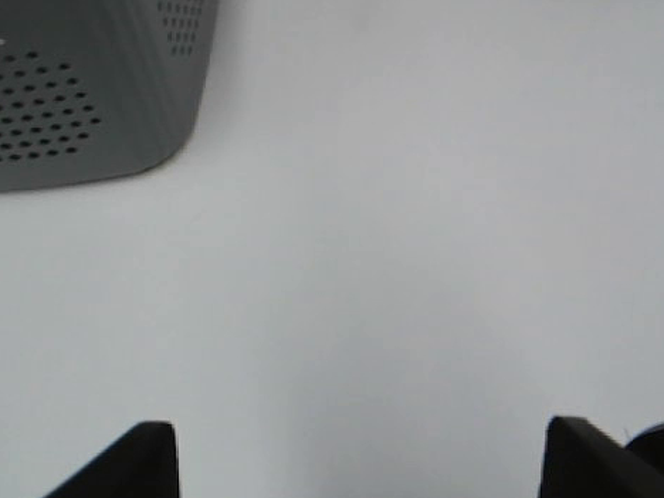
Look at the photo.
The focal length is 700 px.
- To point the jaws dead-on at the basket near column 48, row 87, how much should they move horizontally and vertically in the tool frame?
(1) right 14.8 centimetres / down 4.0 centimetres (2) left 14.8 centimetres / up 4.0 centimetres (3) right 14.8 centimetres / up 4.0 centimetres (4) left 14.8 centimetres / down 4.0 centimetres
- 2
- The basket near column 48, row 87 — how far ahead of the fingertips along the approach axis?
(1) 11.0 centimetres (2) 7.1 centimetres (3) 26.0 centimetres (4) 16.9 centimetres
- 3
